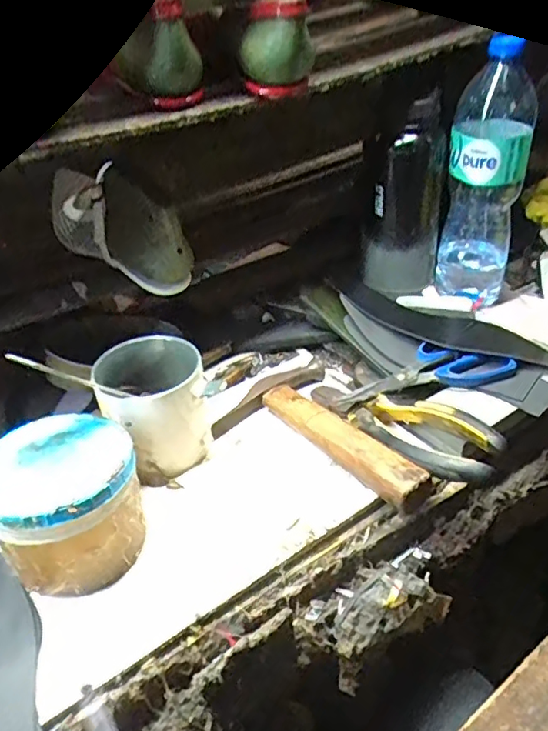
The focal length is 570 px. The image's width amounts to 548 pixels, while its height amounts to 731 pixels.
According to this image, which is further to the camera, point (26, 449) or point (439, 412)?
point (439, 412)

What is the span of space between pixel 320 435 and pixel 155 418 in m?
0.14

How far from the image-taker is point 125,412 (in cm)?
44.8

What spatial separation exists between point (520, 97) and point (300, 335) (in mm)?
325

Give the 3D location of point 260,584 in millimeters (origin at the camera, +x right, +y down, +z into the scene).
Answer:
(-10, 157, 407)

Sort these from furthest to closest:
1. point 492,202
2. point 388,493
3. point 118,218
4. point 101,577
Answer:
1. point 492,202
2. point 118,218
3. point 388,493
4. point 101,577

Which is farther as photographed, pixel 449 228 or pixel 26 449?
pixel 449 228

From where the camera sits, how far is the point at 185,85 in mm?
437

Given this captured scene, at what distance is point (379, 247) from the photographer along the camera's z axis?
2.134ft

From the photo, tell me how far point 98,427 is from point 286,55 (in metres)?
0.32

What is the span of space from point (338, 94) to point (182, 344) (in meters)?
0.39

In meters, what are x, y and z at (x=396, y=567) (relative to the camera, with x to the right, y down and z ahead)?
(0.098, 0.161, 0.454)

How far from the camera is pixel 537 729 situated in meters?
0.44

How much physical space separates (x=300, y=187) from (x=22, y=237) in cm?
36.0

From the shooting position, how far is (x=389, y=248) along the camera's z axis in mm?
649

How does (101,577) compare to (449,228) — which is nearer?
(101,577)

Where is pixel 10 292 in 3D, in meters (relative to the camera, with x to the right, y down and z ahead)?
(-0.298, -0.083, 0.643)

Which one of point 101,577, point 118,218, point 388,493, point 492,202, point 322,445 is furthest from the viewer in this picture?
point 492,202

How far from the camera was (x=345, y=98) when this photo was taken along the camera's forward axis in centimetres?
66.7

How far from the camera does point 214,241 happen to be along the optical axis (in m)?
0.91

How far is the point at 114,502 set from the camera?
37.6 centimetres

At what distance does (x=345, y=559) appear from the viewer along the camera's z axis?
1.429 ft

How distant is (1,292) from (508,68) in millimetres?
577
